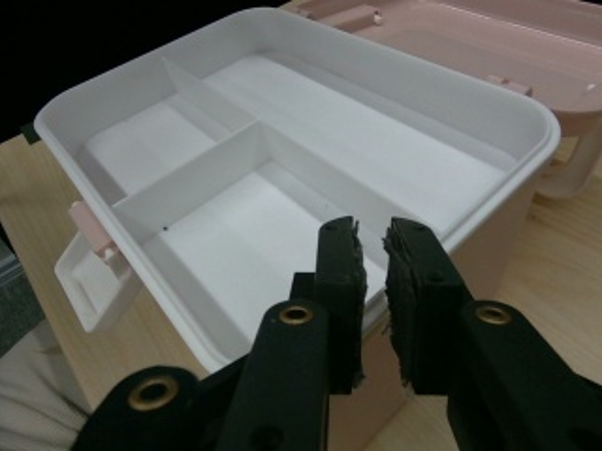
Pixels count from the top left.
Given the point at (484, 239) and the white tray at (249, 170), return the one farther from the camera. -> The white tray at (249, 170)
